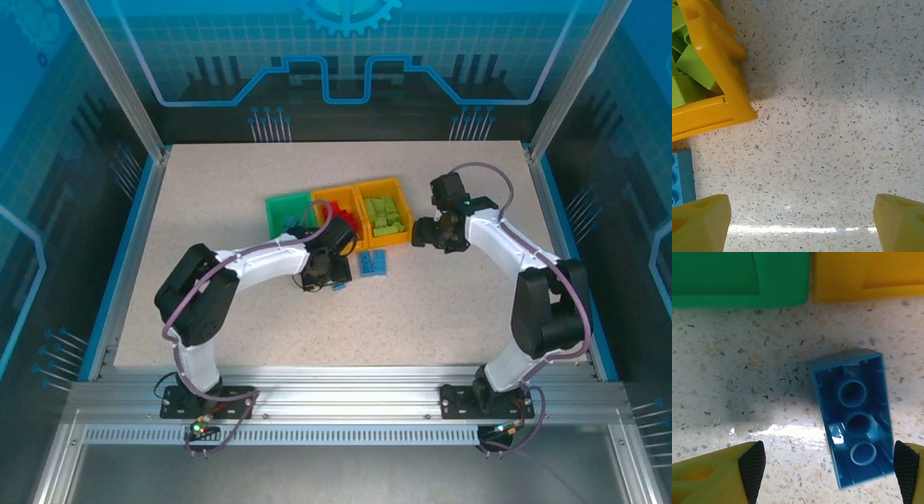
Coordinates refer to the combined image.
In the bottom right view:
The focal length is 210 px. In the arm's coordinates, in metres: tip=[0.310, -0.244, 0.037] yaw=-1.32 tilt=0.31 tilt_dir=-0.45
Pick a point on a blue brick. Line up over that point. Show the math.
Blue brick: at (852, 414)
Going straight down, the gripper lands at: (821, 427)
Error right in the picture ~ 0.014 m
Error up in the picture ~ 0.013 m
Picture right, in the arm's axes = (cos(yaw), sin(yaw)) = (cos(-1.32), sin(-1.32)) = (0.248, -0.969)
Picture up, in the arm's axes = (-sin(yaw), cos(yaw)) = (0.969, 0.248)
Move = error right * picture right + error up * picture up = 0.014 * (0.248, -0.969) + 0.013 * (0.969, 0.248) = (0.016, -0.010) m
Target = tip + move = (0.310, -0.244) + (0.016, -0.010) = (0.326, -0.254) m
Length of the move = sqrt(0.016**2 + (-0.010)**2) = 0.019 m
Lined up to begin with (within 0.02 m)? 0.019 < 0.02, so yes
